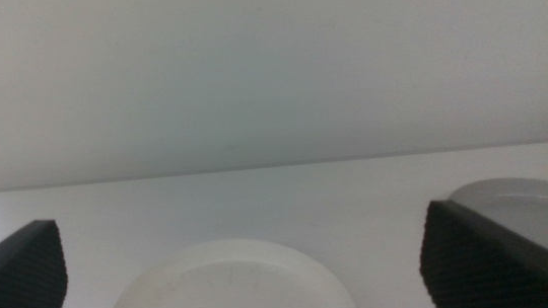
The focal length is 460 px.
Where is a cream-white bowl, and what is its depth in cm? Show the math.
Position in the image: (233, 280)
Opposite edges: (138, 277), (336, 277)
Apparent size = 336 − 138 = 198 px
Real size ≈ 16.8 cm
Distance from the camera = focal length × real size ÷ apparent size = 460 × 16.8 ÷ 198 = 39.0 cm
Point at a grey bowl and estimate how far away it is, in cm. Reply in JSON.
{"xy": [507, 194], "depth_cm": 51.2}
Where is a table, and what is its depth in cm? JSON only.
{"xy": [202, 208], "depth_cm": 52.9}
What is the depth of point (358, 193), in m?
0.539
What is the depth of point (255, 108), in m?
0.635
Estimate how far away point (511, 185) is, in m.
0.520
